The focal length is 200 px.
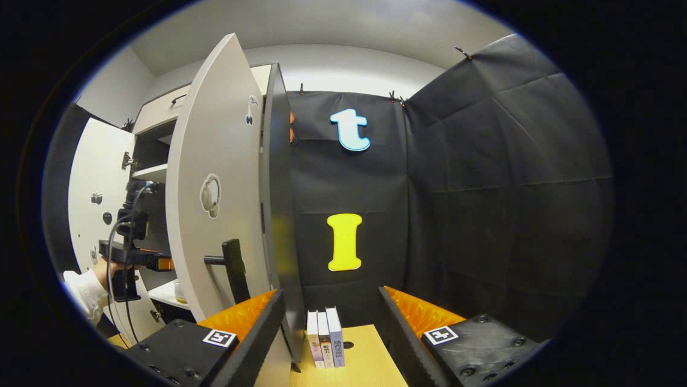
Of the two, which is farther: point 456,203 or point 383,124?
point 383,124

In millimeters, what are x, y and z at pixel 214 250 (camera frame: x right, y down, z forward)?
(-139, 68, 165)

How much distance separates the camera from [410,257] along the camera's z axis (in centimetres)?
92.8

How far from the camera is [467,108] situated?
2.030 ft

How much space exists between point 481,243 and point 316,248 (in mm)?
732

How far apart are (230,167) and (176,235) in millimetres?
147

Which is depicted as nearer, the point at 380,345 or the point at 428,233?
the point at 380,345

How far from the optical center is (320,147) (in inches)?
37.42

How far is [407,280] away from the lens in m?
0.910

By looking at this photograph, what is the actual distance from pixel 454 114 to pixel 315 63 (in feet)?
3.664

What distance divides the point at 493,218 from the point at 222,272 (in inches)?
29.84

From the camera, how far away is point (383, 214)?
97.0 centimetres

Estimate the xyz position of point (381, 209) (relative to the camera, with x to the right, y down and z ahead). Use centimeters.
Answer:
(19.6, 8.9, 97.1)

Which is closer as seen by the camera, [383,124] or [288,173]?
[288,173]

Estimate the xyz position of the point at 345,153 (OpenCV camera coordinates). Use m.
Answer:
(0.013, -0.235, 0.973)

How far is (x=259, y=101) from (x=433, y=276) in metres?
0.992

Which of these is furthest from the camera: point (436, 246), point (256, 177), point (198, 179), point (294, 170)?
point (294, 170)

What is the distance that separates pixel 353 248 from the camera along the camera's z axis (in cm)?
92.3

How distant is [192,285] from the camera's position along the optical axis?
0.108 m

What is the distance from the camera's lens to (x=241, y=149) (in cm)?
27.6

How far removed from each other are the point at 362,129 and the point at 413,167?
0.362 m

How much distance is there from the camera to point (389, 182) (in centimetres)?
99.8

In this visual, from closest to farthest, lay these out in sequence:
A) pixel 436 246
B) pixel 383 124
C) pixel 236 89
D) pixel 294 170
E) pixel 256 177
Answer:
pixel 236 89 → pixel 256 177 → pixel 436 246 → pixel 294 170 → pixel 383 124
